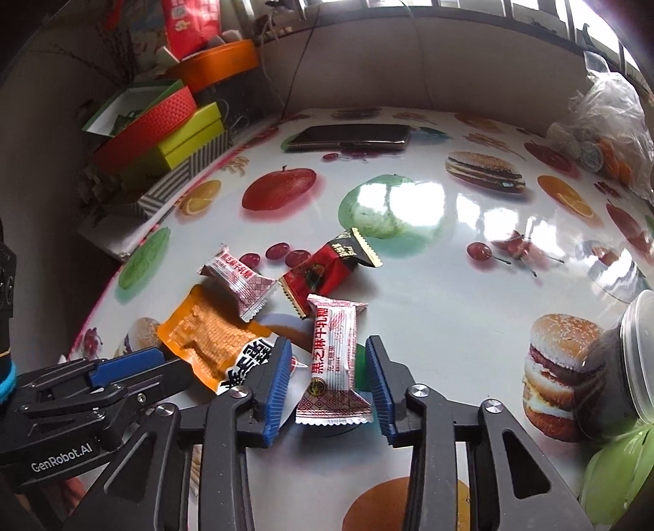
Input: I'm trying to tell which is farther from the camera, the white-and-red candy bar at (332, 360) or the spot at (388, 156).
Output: That would be the spot at (388, 156).
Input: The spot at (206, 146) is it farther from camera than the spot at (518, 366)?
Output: yes
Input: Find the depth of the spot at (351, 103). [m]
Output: I'd estimate 0.422 meters.
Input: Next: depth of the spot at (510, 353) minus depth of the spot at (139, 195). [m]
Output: I'd say -0.224 meters.
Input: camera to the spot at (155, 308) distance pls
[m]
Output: Its depth is about 0.185 meters.
